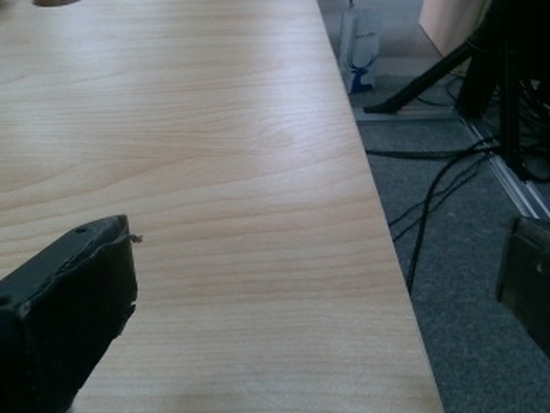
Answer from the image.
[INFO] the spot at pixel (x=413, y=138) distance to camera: 114.4 centimetres
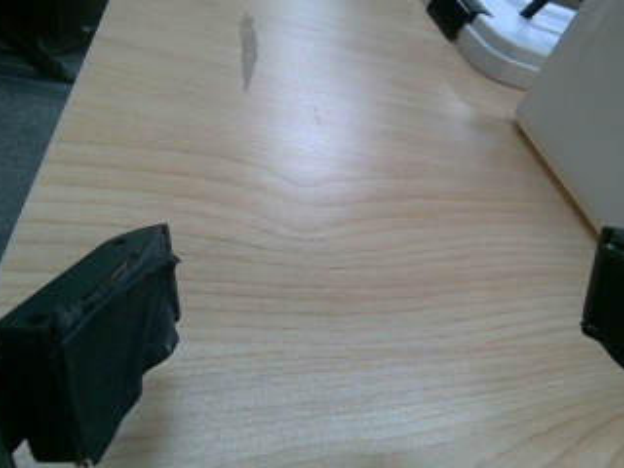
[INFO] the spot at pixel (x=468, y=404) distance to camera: 13.6 centimetres
